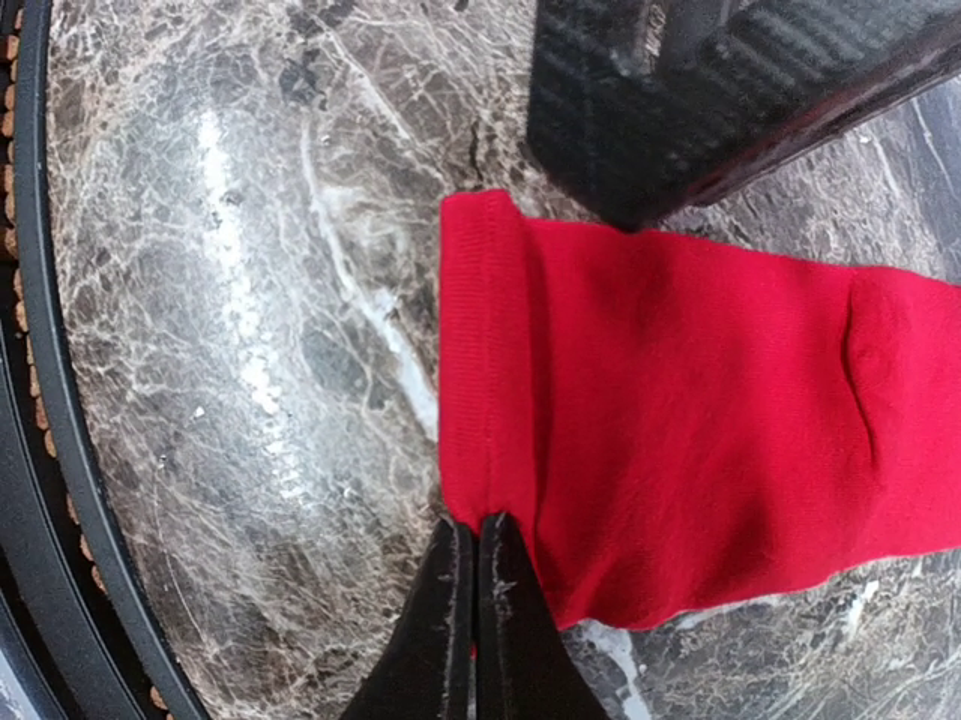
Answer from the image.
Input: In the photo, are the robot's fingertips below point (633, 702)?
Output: No.
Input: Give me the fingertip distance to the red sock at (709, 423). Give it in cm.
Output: My estimate: 5.2 cm.
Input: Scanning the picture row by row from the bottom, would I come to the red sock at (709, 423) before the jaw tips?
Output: No.
